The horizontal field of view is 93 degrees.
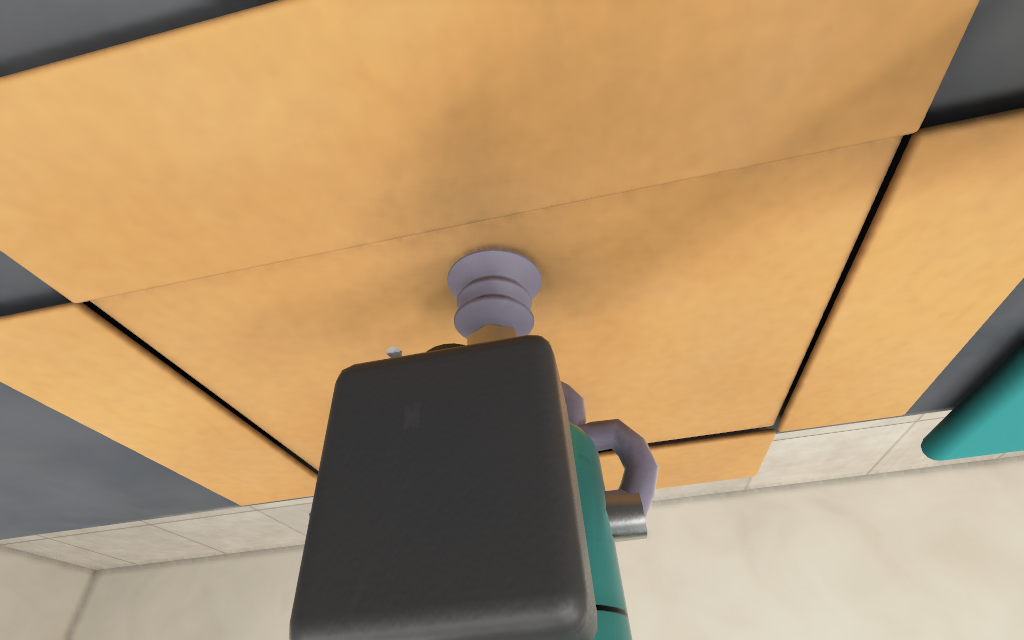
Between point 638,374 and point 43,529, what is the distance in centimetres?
32.9

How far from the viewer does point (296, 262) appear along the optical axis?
0.400 feet

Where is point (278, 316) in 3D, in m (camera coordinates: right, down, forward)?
(-0.065, -0.001, 0.137)

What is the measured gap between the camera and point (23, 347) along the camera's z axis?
137 millimetres

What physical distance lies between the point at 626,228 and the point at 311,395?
0.120 metres

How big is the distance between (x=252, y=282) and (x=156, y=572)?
384.8 cm

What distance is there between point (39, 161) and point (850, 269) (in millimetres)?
188

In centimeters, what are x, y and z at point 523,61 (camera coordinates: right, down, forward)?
(0.2, -4.5, 8.5)

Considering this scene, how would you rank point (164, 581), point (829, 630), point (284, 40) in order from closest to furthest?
point (284, 40), point (829, 630), point (164, 581)

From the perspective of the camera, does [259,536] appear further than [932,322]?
Yes

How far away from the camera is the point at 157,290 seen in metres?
0.127

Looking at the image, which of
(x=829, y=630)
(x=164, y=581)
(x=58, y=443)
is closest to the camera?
(x=58, y=443)

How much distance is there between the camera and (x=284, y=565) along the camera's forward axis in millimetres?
2833

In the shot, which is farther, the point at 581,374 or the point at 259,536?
the point at 259,536

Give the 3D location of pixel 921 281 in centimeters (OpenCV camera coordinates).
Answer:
(11.3, -1.1, 13.6)

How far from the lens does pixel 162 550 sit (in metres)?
2.826

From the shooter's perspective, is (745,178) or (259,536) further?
(259,536)

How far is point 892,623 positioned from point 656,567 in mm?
983

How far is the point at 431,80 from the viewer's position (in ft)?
0.284

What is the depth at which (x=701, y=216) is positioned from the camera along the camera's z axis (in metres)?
0.118

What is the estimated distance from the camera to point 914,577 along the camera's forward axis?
2.202 meters

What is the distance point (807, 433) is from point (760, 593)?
827 mm

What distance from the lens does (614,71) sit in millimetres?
87
